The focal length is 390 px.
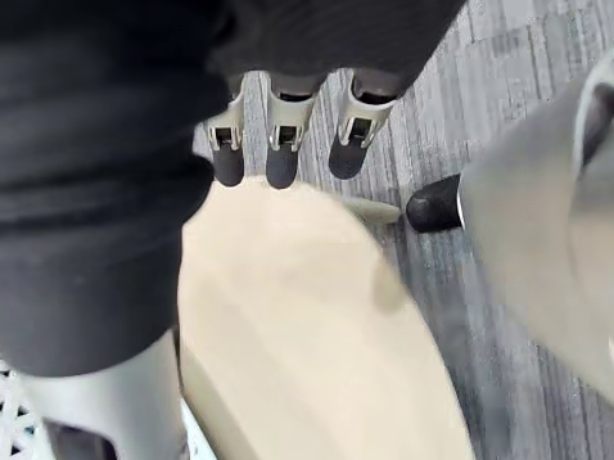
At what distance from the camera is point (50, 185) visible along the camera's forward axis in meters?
0.045

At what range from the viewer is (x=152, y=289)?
0.061 m

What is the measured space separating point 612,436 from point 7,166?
675 millimetres

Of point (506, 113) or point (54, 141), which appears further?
point (506, 113)

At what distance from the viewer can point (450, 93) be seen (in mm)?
564

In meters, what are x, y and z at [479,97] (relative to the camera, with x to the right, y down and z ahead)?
(0.236, -0.183, 0.550)

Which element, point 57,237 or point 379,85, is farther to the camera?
point 379,85

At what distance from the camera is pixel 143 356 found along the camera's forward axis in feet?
0.210

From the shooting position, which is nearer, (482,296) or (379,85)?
(379,85)

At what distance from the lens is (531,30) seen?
518 millimetres

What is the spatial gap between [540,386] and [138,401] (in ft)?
1.962

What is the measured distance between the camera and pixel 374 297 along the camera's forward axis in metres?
0.235

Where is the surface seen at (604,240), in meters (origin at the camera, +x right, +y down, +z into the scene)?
(0.109, 0.004, 0.153)

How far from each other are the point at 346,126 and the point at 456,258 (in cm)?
47.2

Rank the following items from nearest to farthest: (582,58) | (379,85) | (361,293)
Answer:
(379,85)
(361,293)
(582,58)

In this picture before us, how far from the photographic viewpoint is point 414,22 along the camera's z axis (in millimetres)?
68

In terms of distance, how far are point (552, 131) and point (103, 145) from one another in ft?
0.646

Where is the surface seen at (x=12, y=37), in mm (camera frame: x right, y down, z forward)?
(-29, -19, 35)

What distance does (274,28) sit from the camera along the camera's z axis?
2.41 inches

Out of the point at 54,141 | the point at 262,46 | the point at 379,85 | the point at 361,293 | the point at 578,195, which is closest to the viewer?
the point at 54,141

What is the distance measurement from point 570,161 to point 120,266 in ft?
0.597

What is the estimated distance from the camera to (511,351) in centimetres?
54.7

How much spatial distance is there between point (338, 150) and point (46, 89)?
0.133 meters
